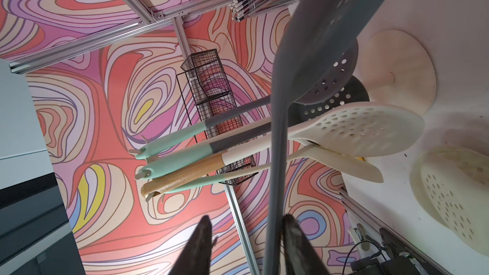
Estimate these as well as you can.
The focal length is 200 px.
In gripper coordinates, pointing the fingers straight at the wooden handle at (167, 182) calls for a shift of 11.0 cm left and 11.7 cm down.
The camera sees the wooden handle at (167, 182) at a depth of 27.4 cm.
